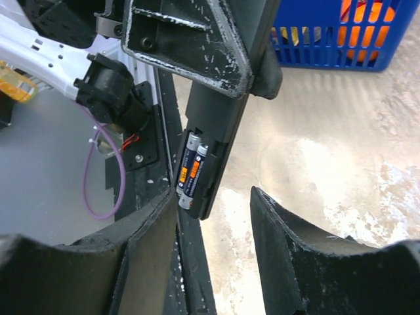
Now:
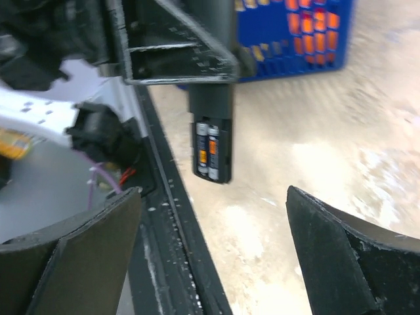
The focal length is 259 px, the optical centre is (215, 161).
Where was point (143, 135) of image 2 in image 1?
[154, 102]
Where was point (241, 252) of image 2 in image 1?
[235, 244]
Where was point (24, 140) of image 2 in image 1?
[30, 83]
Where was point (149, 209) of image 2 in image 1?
[147, 181]
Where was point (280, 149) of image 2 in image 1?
[296, 146]
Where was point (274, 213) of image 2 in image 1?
hidden
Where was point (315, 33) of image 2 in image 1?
[365, 26]
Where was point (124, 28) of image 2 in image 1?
out of view
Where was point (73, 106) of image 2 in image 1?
[88, 57]
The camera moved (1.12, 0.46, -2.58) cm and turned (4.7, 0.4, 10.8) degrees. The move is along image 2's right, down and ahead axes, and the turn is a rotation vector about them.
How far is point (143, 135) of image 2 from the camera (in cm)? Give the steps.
Same point in image 1: (154, 102)
Lens distortion: small
Corrected for the turn = (154, 102) rotated by (-4.7, -0.4, -10.8) degrees = (145, 136)
Shift in x = 145 - 143 = 2 px, too small to triangulate
Depth by eye ≈ 56.0 cm
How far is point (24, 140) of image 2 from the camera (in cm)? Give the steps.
Same point in image 1: (30, 83)
Lens distortion: small
Corrected for the turn = (30, 83) rotated by (-4.7, -0.4, -10.8) degrees = (21, 141)
Shift in x = 21 - 24 = -3 px, too small to triangulate
Depth by eye ≈ 73.1 cm
